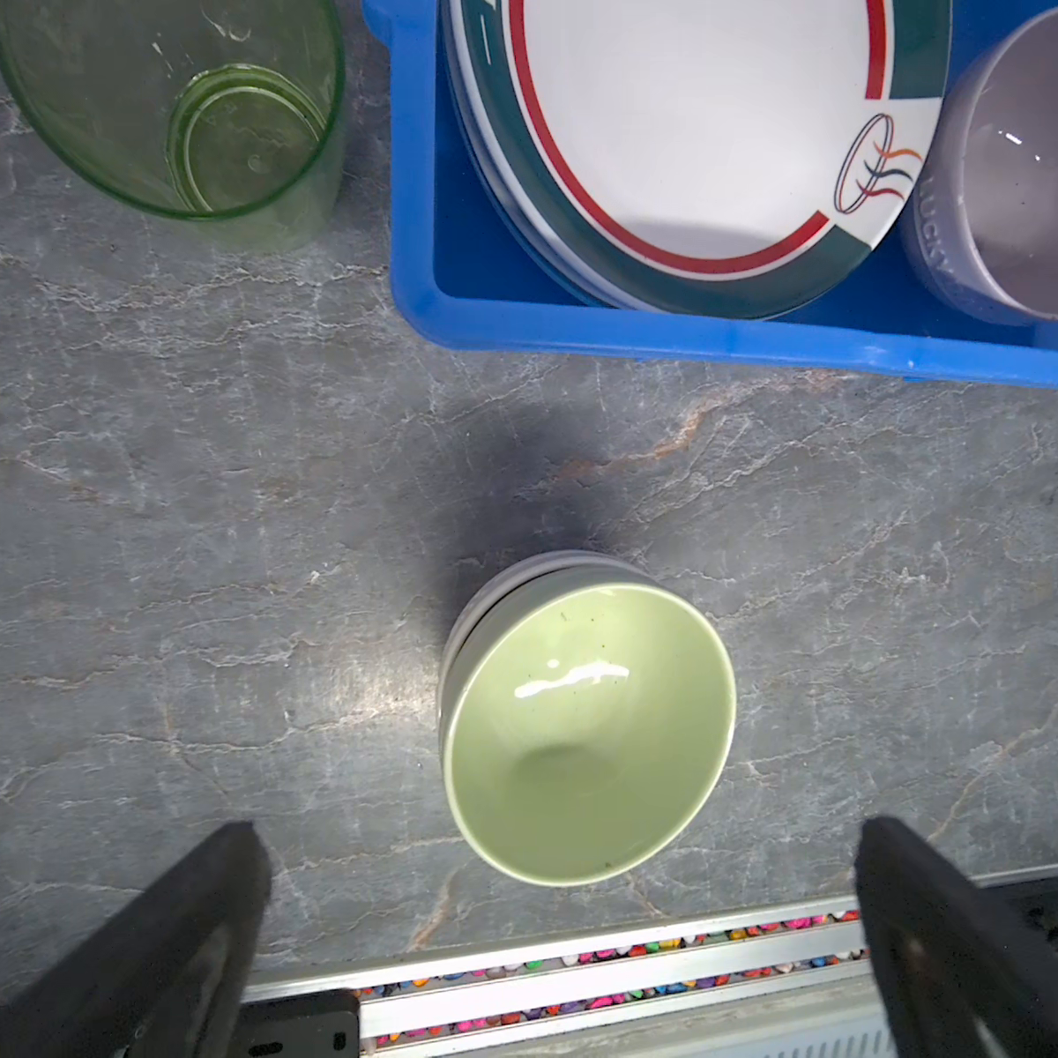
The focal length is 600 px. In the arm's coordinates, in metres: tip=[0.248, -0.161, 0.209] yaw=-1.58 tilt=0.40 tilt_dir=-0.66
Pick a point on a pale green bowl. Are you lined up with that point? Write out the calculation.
Pale green bowl: at (586, 699)
Going straight down, the gripper lands at: (437, 568)
Offset right in the image ≈ 0.063 m
Offset up in the image ≈ -0.053 m
Image right, in the arm's axes = (cos(yaw), sin(yaw)) = (cos(-1.58), sin(-1.58)) = (-0.009, -1.000)
Image up, in the arm's axes = (-sin(yaw), cos(yaw)) = (1.000, -0.009)
Move = offset right * image right + offset up * image up = 0.063 * (-0.009, -1.000) + (-0.053) * (1.000, -0.009) = (-0.054, -0.063) m
New position = tip + move = (0.248, -0.161) + (-0.054, -0.063) = (0.194, -0.224) m
Length of the move = sqrt((-0.054)^2 + (-0.063)^2) = 0.083 m
Lined up (within 0.02 m)? 0.083 >= 0.02, so no
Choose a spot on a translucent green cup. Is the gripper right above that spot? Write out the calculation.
Translucent green cup: at (187, 100)
Going straight down, the gripper lands at: (437, 568)
Offset right in the image ≈ -0.091 m
Offset up in the image ≈ 0.180 m
Image right, in the arm's axes = (cos(yaw), sin(yaw)) = (cos(-1.58), sin(-1.58)) = (-0.009, -1.000)
Image up, in the arm's axes = (-sin(yaw), cos(yaw)) = (1.000, -0.009)
Move = offset right * image right + offset up * image up = -0.091 * (-0.009, -1.000) + 0.180 * (1.000, -0.009) = (0.181, 0.089) m
New position = tip + move = (0.248, -0.161) + (0.181, 0.089) = (0.429, -0.072) m
Length of the move = sqrt(0.181^2 + 0.089^2) = 0.202 m
Lined up (within 0.02 m)? 0.202 >= 0.02, so no
